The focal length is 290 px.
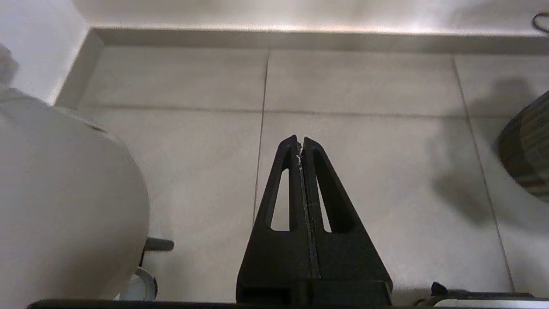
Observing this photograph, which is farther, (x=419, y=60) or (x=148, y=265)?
(x=419, y=60)

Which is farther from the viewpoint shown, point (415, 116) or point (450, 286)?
point (415, 116)

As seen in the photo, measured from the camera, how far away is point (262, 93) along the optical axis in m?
0.87

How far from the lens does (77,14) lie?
0.86 m

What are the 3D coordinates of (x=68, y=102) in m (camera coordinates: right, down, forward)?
(-0.608, -0.152, 0.835)

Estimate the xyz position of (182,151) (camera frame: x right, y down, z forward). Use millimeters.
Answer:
(-256, -9, 800)

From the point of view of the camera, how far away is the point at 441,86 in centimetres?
85.3

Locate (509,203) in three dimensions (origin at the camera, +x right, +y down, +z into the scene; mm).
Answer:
(588, 124, 704)

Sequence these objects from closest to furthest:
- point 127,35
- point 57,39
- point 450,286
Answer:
point 450,286
point 57,39
point 127,35

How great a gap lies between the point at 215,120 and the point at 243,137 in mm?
100

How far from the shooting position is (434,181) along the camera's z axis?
0.74m

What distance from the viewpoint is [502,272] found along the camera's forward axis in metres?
0.64

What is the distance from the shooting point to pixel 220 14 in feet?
2.79

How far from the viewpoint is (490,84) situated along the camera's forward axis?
33.42 inches

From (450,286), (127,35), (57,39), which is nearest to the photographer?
(450,286)

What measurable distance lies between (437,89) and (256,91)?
54.2 centimetres

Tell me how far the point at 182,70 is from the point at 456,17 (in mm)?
825

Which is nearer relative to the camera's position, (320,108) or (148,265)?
(148,265)

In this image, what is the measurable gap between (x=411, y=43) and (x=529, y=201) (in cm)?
53.7

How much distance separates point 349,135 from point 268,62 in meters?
0.35

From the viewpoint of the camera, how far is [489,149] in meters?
0.77

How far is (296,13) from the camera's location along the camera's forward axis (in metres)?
0.83

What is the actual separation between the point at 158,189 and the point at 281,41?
58.1 cm
